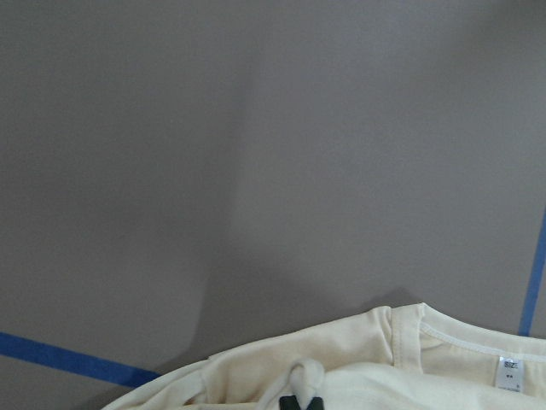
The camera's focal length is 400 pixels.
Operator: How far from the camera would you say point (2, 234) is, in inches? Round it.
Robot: 7 in.
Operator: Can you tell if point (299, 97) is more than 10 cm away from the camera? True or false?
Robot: True.
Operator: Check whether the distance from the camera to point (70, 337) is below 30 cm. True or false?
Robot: True.
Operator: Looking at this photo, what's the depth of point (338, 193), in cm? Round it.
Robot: 24 cm.
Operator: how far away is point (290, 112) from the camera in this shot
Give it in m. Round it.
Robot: 0.23 m.
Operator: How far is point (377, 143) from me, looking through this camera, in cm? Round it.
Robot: 24 cm.
